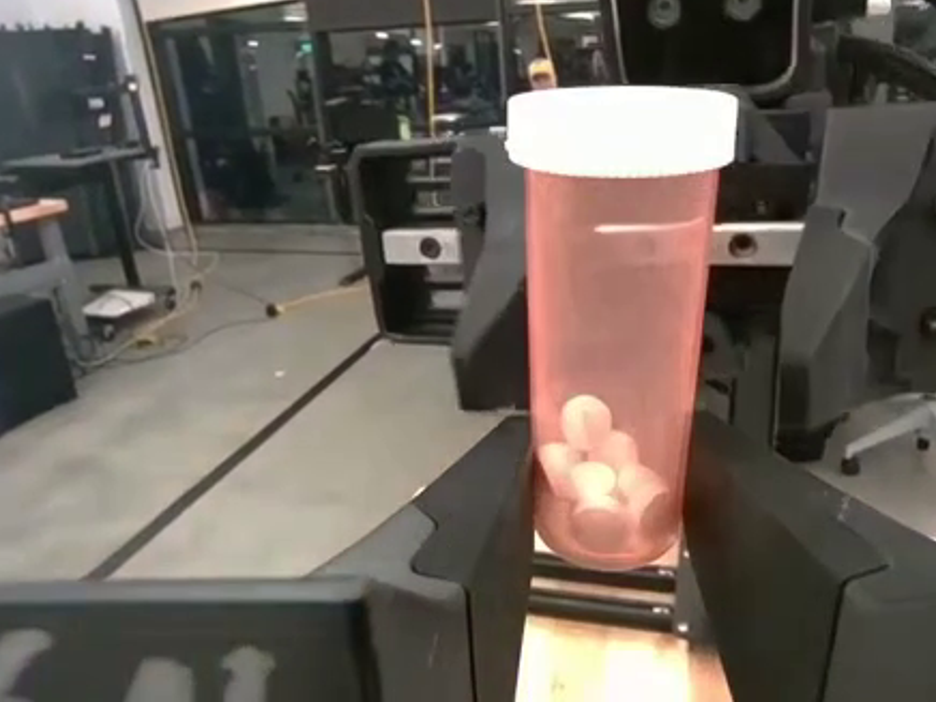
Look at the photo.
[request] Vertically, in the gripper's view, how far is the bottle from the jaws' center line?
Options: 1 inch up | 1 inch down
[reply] 1 inch up
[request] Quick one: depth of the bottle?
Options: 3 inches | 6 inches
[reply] 3 inches
